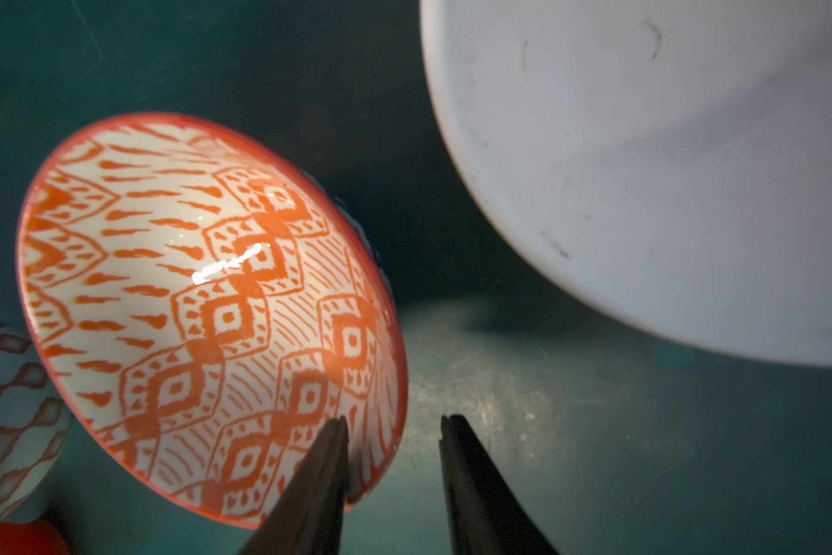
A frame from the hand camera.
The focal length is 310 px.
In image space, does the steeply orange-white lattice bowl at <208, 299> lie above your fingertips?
Yes.

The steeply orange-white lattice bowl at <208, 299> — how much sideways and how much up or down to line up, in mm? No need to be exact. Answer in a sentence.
For the TCP to aim directly at the steeply orange-white lattice bowl at <208, 299>, the required in-plane correction is 77 millimeters to the left and 21 millimeters up.

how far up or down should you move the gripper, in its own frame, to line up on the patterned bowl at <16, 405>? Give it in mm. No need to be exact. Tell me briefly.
It's 41 millimeters down.

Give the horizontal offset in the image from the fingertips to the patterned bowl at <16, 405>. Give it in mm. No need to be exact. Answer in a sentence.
The sideways correction needed to align the end effector with the patterned bowl at <16, 405> is 192 millimeters to the left.

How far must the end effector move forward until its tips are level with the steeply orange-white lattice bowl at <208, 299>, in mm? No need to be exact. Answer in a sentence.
Measured along the approach axis, the fingertips are short of the steeply orange-white lattice bowl at <208, 299> by 43 millimeters.

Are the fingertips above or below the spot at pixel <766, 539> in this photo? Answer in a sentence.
In the photo, the fingertips are above the spot at pixel <766, 539>.

